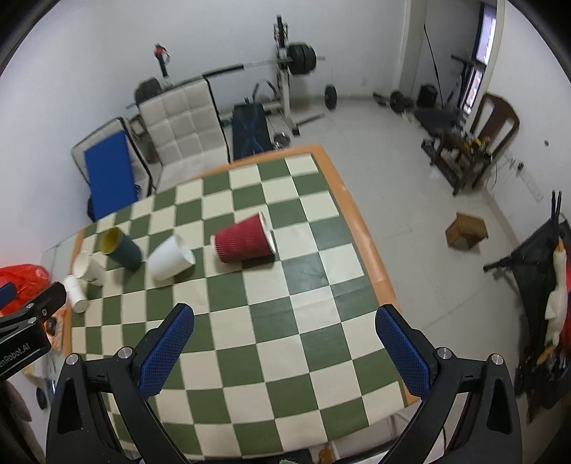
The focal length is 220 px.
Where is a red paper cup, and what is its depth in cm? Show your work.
Position in the image: (248, 239)
Edge pixels: (218, 255), (269, 231)
Apparent size = sqrt((269 - 218)**2 + (255 - 231)**2) = 56 px
True size ~ 10.7 cm
Depth = focal length * true size / apparent size = 220 * 10.7 / 56 = 42.0 cm
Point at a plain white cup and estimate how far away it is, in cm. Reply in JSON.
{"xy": [173, 256], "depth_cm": 38.5}
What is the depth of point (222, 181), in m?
0.567
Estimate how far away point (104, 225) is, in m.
0.530
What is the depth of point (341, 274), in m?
0.426
